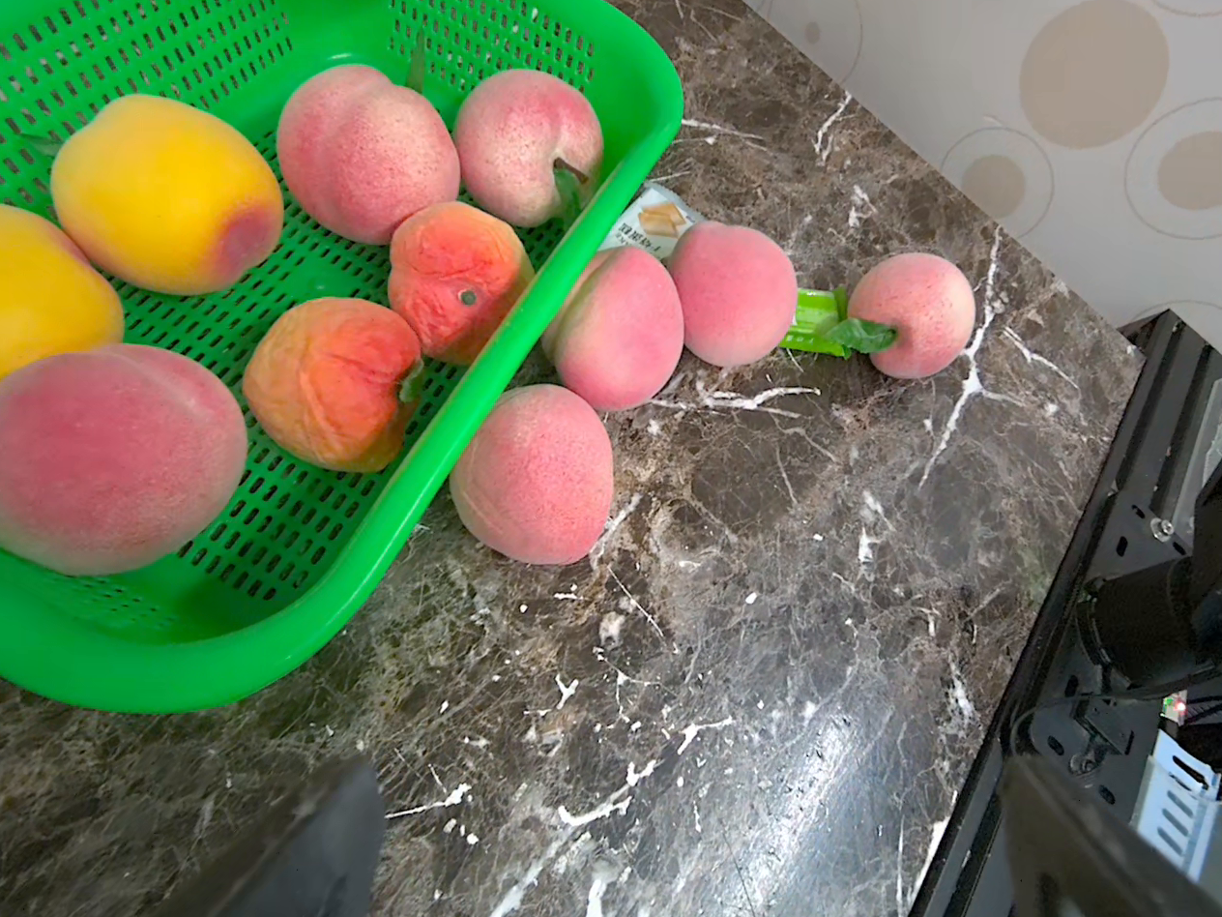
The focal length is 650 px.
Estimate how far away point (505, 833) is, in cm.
27.6
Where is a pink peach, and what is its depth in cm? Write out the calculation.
Pixel: (361, 142)
Endpoints: (293, 195), (433, 106)
Span in pixels = sqrt((433 - 293)**2 + (195 - 106)**2) = 166 px
Real span ~ 7.9 cm
Depth = focal length * real span / span in pixels = 650 * 7.9 / 166 = 30.9 cm
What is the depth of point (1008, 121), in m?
0.58
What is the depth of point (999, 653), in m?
0.39
